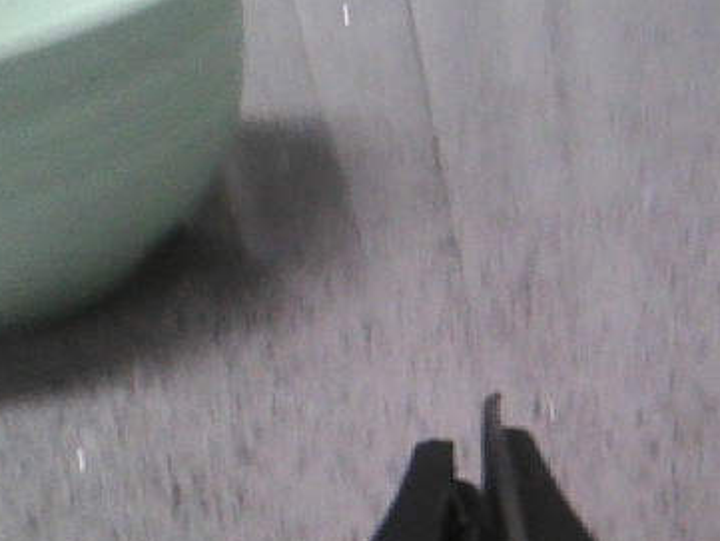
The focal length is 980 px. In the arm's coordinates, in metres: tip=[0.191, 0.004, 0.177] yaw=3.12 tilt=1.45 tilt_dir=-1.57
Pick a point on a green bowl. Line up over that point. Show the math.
Green bowl: pixel (32, 80)
Where the gripper would land: below the image
Offset right in the image ≈ -0.096 m
Offset up in the image ≈ 0.127 m
Image right, in the arm's axes = (cos(yaw), sin(yaw)) = (cos(3.12), sin(3.12)) = (-1.000, 0.022)
Image up, in the arm's axes = (-sin(yaw), cos(yaw)) = (-0.022, -1.000)
Move = offset right · image right + offset up · image up = -0.096 · (-1.000, 0.022) + 0.127 · (-0.022, -1.000) = (0.093, -0.129) m
Goal = tip + move = (0.191, 0.004) + (0.093, -0.129) = (0.284, -0.125) m
Distance to move = √(0.093² + (-0.129)²) = 0.159 m
Lined up to begin with (within 0.02 m)? 0.159 ≥ 0.02, so no
